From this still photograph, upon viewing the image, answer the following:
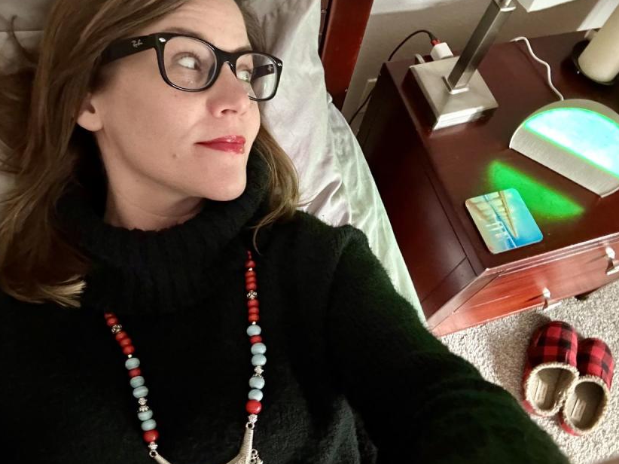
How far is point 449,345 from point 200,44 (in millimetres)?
1192

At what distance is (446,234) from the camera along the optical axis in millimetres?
1092

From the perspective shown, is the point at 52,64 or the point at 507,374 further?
the point at 507,374

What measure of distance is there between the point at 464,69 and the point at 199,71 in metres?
0.60

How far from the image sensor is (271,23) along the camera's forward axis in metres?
0.96

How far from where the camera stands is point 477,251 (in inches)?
39.2

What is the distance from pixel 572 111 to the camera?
3.43ft

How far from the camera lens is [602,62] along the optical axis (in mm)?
1197

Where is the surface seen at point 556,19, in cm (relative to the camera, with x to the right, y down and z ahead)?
(76, -65, 158)

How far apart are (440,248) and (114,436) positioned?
75 centimetres

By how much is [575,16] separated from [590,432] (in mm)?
1253

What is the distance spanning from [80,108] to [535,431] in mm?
756

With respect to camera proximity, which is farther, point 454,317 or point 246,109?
point 454,317

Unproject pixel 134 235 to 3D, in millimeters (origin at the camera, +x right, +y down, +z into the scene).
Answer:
(-272, 5, 784)

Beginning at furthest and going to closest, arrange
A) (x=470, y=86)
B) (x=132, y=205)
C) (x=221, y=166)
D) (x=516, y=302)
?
(x=516, y=302)
(x=470, y=86)
(x=132, y=205)
(x=221, y=166)

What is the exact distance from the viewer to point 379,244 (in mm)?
1103

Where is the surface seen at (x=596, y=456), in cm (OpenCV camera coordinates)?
(81, 63, 147)

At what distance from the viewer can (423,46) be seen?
4.89 feet

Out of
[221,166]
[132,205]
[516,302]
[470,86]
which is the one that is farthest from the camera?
[516,302]

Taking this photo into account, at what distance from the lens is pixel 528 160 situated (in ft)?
3.63

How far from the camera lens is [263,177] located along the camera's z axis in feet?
2.74

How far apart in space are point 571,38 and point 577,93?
22 cm

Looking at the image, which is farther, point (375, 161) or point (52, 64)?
point (375, 161)
